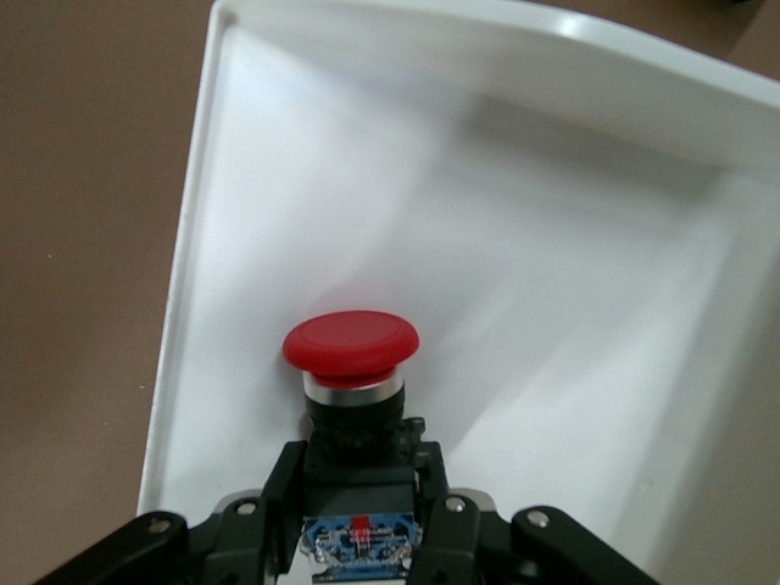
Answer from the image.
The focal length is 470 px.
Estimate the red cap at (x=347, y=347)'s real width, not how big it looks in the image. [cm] about 3.6 centimeters
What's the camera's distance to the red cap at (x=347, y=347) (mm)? about 125 millimeters
